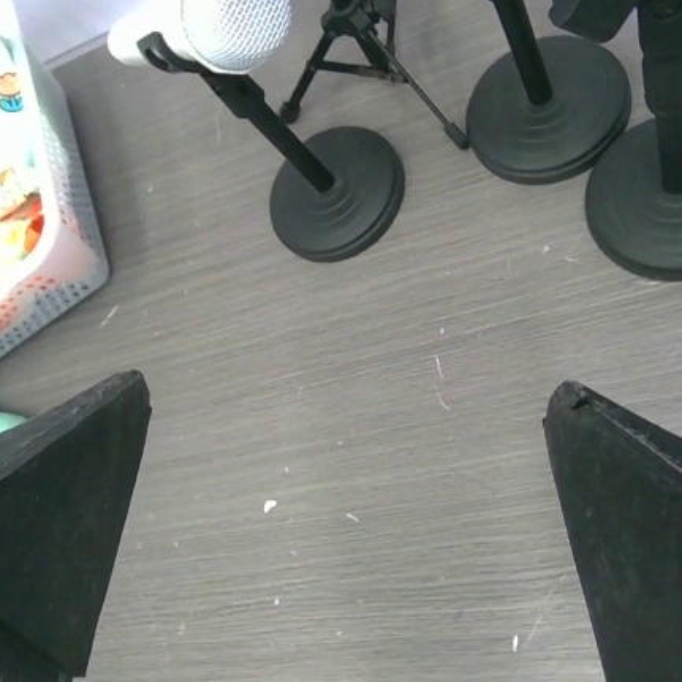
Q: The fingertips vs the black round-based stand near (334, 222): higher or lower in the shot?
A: lower
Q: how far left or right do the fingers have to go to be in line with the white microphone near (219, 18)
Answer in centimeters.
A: left by 5.5 centimeters
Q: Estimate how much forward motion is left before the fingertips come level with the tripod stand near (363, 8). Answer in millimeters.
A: 382 millimeters
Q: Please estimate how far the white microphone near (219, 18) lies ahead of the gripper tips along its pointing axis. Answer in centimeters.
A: 20.1 centimeters
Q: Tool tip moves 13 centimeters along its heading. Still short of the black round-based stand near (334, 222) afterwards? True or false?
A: true
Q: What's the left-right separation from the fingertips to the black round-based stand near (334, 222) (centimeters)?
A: left by 1.3 centimeters
